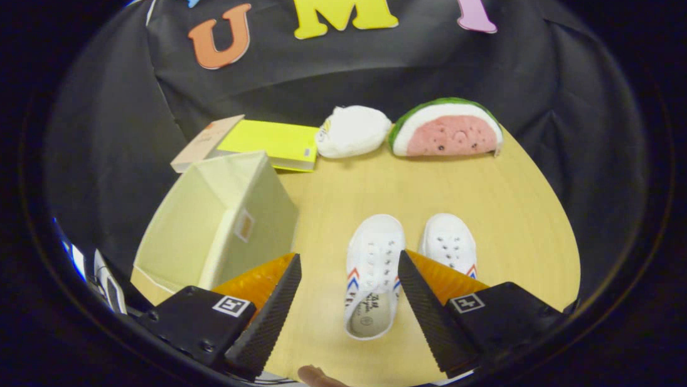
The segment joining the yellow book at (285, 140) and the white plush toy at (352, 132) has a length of 7 inches.
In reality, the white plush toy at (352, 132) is 7 inches wide.
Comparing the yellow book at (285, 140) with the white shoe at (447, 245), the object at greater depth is the yellow book.
